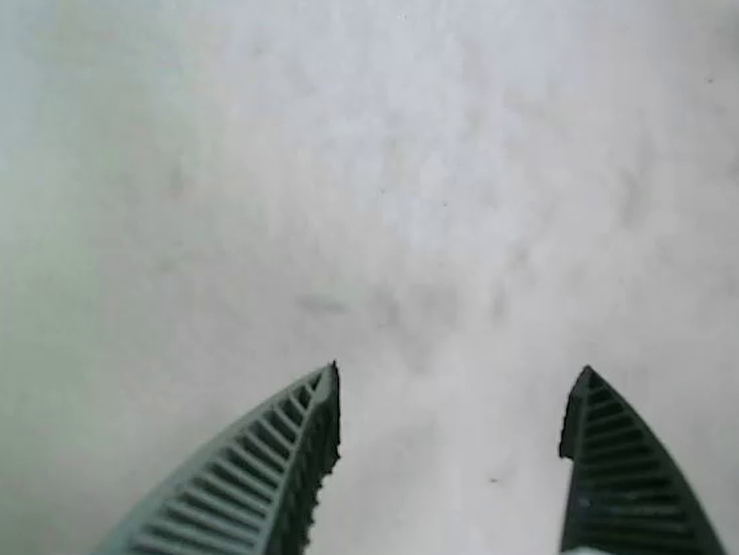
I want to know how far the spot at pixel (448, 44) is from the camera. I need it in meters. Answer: I'd estimate 0.163 m.
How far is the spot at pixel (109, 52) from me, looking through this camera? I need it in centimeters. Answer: I'd estimate 17.3 cm.
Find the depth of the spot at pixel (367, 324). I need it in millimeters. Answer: I'd estimate 161 mm.
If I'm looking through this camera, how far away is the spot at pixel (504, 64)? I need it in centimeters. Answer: Estimated at 16.1 cm.
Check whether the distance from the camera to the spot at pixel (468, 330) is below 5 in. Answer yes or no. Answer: No
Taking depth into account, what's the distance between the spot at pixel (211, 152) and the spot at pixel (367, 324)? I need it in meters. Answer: Just about 0.065 m.
